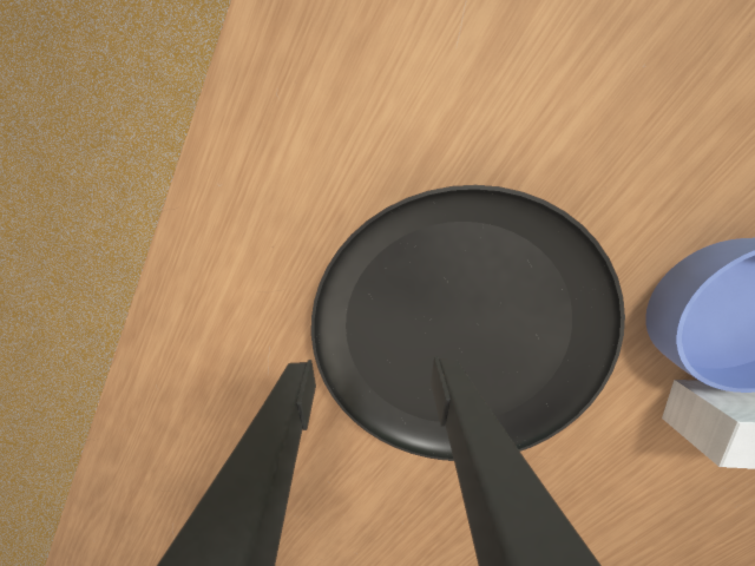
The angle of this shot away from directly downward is 18°.
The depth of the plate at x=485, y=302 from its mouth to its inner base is 1.5 cm.
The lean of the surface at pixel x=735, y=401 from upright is 0°.
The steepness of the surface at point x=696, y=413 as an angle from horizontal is 90°.
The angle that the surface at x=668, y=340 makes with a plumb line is 3°.
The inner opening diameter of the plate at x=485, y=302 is 19.2 cm.
